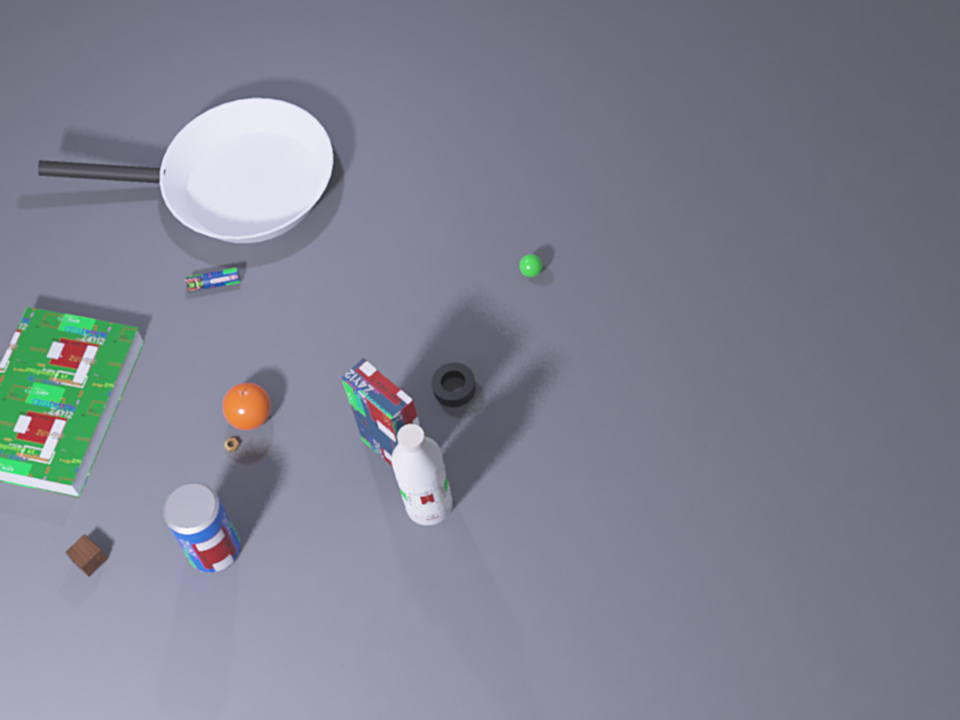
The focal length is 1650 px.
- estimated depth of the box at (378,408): 6.3 feet
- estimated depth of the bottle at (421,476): 6.2 feet
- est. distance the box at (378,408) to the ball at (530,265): 1.2 feet
